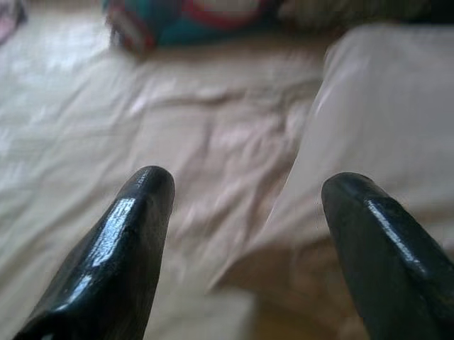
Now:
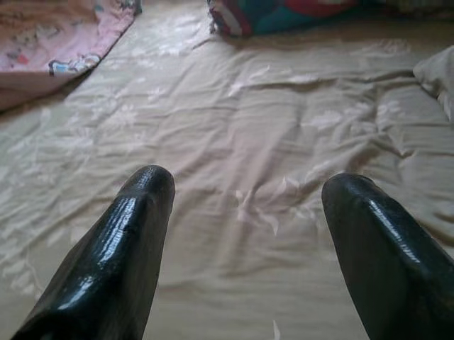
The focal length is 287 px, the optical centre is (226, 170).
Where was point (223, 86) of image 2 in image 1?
[125, 103]
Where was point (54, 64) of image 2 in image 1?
out of view
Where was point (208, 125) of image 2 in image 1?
[104, 150]
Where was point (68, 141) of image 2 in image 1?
out of view
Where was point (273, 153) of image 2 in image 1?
[180, 177]
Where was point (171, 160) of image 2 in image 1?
[56, 197]
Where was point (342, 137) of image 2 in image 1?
[253, 154]
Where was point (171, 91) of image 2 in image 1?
[61, 111]
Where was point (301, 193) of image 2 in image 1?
[211, 222]
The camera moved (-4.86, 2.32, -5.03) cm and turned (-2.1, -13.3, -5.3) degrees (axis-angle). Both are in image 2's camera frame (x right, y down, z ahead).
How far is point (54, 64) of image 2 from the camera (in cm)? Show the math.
In image 1: out of view, so can't triangulate
Depth by eye ≈ 79.9 cm
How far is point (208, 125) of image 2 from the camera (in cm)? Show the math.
In image 1: (104, 150)
Lens distortion: small
With the camera's turn undone = (104, 150) rotated by (2.1, 13.3, 5.3) degrees = (179, 133)
Parallax in x = 179 − 208 = -29 px
Pixels from centre = 179 − 226 = -47 px
Depth = (focal length × move right − pixels from centre × move ahead) / parallax = (287 × (-4.86) − (-47) × (-5.03)) / (-29) = (-1394.82 − 236.41) / (-29) = -1631.23 / (-29) = 56.2 cm
